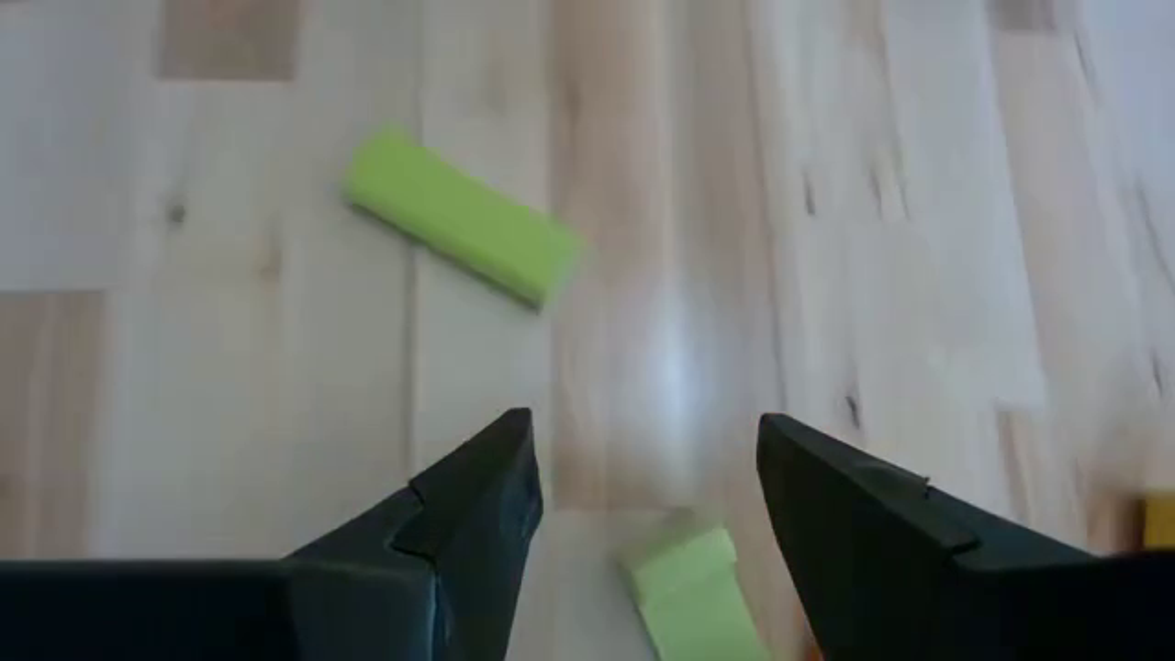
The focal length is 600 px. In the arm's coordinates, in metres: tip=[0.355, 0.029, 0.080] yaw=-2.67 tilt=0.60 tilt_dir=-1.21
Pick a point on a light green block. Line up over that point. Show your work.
Light green block: at (503, 239)
Where the gripper would land: (609, 454)
Offset right in the picture ≈ -0.036 m
Offset up in the picture ≈ 0.064 m
Picture right, in the arm's axes = (cos(yaw), sin(yaw)) = (cos(-2.67), sin(-2.67)) = (-0.891, -0.454)
Picture up, in the arm's axes = (-sin(yaw), cos(yaw)) = (0.454, -0.891)
Move = offset right × picture right + offset up × picture up = -0.036 × (-0.891, -0.454) + 0.064 × (0.454, -0.891) = (0.061, -0.041) m
New position = tip + move = (0.355, 0.029) + (0.061, -0.041) = (0.416, -0.012) m
Distance to move = √(0.061² + (-0.041)²) = 0.073 m
Lined up already (within 0.02 m)? 0.073 ≥ 0.02, so no
